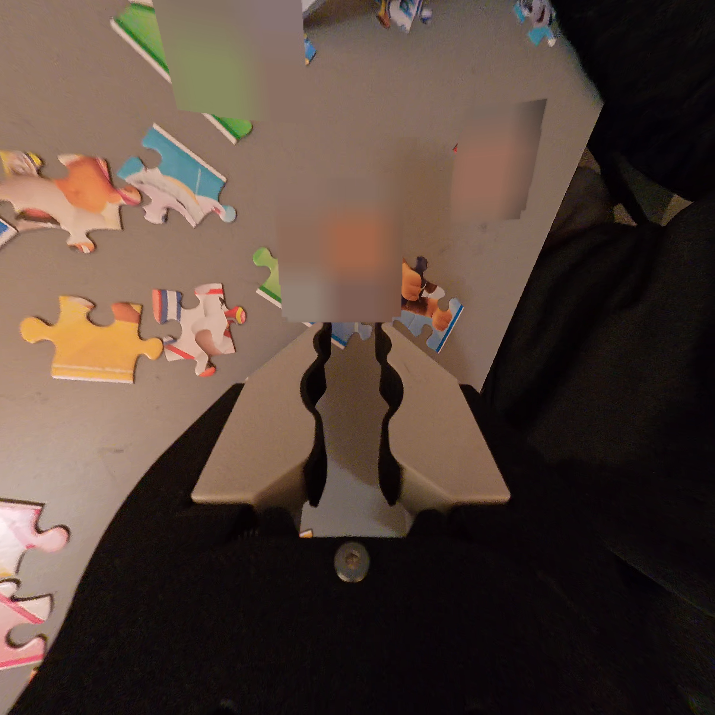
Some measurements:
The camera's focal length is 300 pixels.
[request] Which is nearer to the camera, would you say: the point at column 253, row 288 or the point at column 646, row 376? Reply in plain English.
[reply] The point at column 253, row 288, by the look of it.
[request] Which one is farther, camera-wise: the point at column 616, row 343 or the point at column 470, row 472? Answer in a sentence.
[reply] The point at column 616, row 343 is further away.
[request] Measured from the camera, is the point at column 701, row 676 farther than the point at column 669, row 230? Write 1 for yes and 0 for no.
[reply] 0
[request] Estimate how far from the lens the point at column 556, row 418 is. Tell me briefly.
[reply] Roughly 22.7cm.
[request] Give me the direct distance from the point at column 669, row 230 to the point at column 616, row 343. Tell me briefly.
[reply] Just about 11.7cm.
